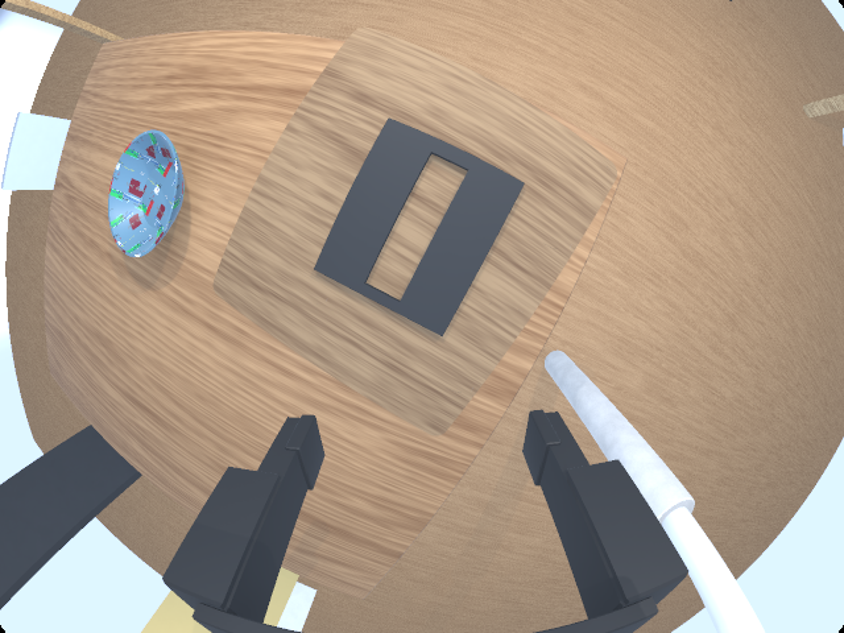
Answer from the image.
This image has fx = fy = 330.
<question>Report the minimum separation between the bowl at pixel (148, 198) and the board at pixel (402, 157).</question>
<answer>191 millimeters</answer>
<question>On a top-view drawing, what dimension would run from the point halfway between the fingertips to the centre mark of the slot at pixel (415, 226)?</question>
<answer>102 millimeters</answer>
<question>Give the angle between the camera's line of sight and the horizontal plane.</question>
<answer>76°</answer>
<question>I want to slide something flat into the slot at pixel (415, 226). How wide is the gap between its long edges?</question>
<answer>40 millimeters</answer>
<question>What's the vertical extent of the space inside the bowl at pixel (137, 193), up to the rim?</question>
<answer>43 millimeters</answer>
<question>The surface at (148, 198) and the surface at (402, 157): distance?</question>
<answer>370 millimeters</answer>
